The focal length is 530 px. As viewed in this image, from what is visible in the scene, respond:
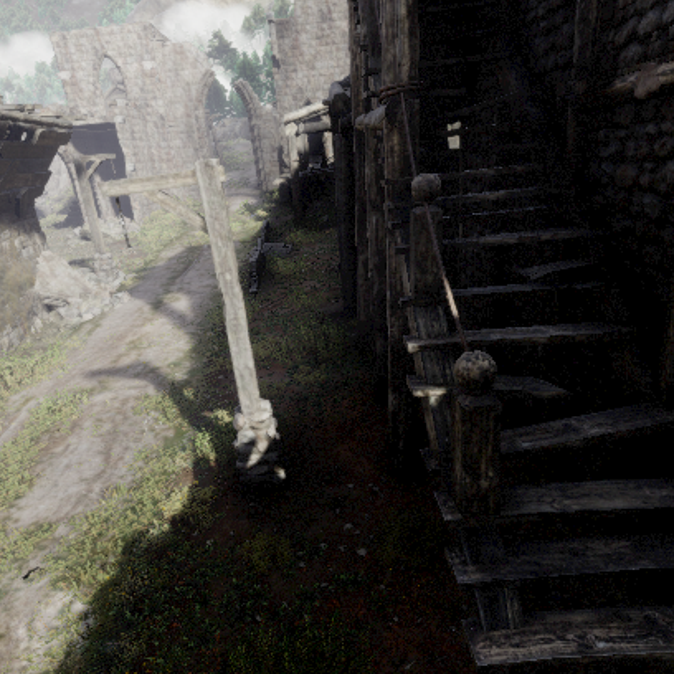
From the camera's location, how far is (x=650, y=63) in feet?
15.9

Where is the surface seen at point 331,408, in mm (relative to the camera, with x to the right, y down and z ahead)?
(-131, 1415, 10226)

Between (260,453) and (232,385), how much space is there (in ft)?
11.6

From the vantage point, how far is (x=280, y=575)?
646cm

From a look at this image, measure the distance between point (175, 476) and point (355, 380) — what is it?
13.7 feet

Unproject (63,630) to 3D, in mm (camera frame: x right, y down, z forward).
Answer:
(-3111, 3335, 5783)

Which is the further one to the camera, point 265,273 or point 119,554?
point 265,273

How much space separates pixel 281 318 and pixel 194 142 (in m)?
24.6

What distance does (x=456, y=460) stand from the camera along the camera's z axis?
4.12 meters

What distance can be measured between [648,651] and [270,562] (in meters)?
4.37

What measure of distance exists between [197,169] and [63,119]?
13.0 meters

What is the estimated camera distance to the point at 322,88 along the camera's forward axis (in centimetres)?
3445

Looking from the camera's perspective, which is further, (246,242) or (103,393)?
(246,242)

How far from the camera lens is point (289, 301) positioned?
646 inches

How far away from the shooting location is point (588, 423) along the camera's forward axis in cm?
476

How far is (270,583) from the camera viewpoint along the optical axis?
20.8 ft

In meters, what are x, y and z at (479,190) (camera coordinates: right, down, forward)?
(2.71, -2.78, 10.33)

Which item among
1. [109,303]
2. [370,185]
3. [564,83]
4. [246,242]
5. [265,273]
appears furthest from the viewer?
[246,242]

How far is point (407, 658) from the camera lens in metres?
5.22

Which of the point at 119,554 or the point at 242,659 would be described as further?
the point at 119,554

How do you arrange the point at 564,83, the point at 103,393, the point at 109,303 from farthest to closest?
the point at 109,303 → the point at 103,393 → the point at 564,83

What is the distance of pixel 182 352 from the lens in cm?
1340

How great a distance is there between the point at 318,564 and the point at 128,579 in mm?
2439
